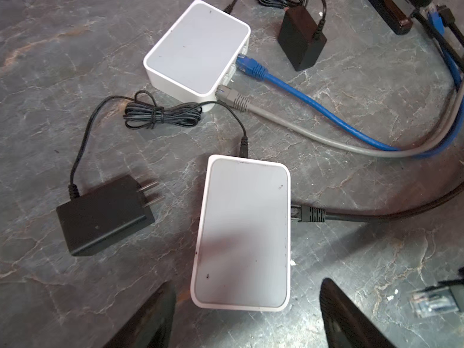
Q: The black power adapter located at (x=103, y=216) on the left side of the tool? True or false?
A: True
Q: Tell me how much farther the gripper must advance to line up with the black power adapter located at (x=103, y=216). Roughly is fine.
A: The black power adapter located at (x=103, y=216) is 5 cm ahead.
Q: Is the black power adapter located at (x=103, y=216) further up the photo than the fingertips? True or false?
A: True.
